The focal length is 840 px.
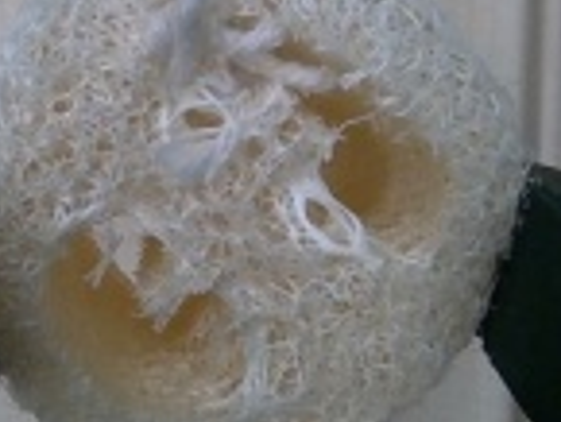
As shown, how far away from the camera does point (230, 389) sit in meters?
0.077

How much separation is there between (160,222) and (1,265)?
0.015m

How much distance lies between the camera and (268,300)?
0.075 meters

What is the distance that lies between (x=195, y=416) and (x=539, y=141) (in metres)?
0.158

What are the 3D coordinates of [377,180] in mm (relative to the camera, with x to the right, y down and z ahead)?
(8, -3, 77)

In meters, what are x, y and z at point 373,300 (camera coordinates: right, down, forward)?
(0.008, 0.008, 0.077)

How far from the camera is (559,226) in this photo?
0.085 meters

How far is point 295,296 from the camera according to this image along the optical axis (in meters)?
0.075

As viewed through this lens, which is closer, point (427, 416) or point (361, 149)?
point (361, 149)

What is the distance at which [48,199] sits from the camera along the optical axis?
6.9 cm

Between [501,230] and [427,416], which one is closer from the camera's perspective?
[501,230]

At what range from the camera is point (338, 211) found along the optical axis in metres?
0.074

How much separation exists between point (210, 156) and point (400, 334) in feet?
0.079

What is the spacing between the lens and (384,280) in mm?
77

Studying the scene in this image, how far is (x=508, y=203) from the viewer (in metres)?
0.083

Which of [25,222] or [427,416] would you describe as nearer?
[25,222]

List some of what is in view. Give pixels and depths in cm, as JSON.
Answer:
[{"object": "loofah", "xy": [230, 207], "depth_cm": 7.2}]
